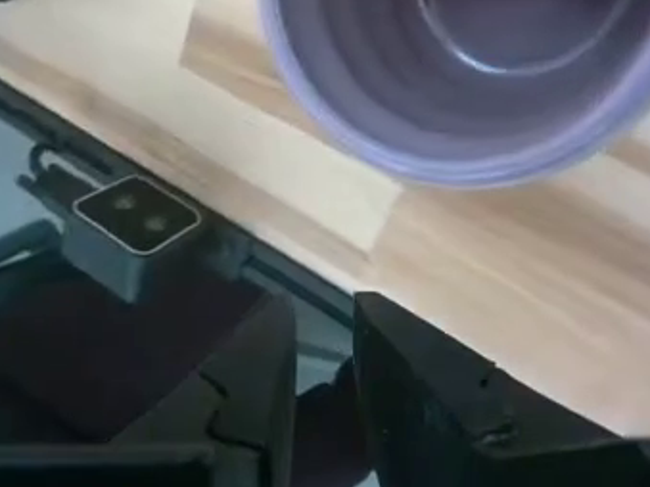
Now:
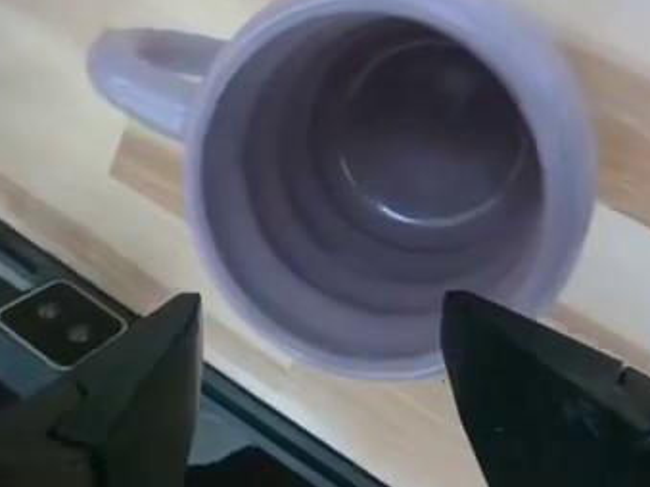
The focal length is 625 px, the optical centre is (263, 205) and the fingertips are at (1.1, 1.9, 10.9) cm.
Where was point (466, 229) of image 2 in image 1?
[544, 79]
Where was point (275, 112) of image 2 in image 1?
out of view
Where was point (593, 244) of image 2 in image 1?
out of view
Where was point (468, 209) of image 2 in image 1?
[550, 60]
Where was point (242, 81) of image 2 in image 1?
out of view
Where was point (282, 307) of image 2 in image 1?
[372, 121]
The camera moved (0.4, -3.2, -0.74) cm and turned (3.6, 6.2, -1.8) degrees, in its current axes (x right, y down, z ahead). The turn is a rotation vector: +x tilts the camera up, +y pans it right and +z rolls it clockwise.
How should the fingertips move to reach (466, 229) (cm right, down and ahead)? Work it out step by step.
In image 1: (544, 79)
Lens distortion: small
Corrected for the turn = (544, 79) rotated by (-3.6, -6.2, 1.8) degrees = (467, 131)
Disparity in y = 131 − 229 = -98 px
Pixels from centre = 131 − 205 = -74 px
Depth = (focal length × move down − pixels from centre × move ahead) ÷ disparity = (625 × (-3.2) − (-74) × (-0.74)) ÷ (-98) = (-2000 − 54.76) ÷ (-98) = -2054.76 ÷ (-98) = 21.0 cm
Right of the camera = (x − centre x) × depth ÷ focal length = (466 − 263) × 21.0 ÷ 625 = 6.8 cm
Down from the camera = (y − centre y) × depth ÷ focal length = (229 − 205) × 21.0 ÷ 625 = 0.8 cm
From the fingertips = (right, down, depth) − fingertips = (6.8, 0.8, 21.0) − (1.1, 1.9, 10.9) = (5.7, -1.1, 10.1) cm
Between the fingers? no
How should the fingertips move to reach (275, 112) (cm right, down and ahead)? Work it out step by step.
In image 1: out of view, so can't triangulate
Depth by eye ≈ 15.8 cm
Right of the camera = (x − centre x) × depth ÷ focal length = (275 − 263) × 15.8 ÷ 625 = 0.3 cm
Down from the camera = (y − centre y) × depth ÷ focal length = (112 − 205) × 15.8 ÷ 625 = -2.4 cm
From the fingertips = (right, down, depth) − fingertips = (0.3, -2.4, 15.8) − (1.1, 1.9, 10.9) = (-0.8, -4.3, 4.9) cm
Between the fingers? no
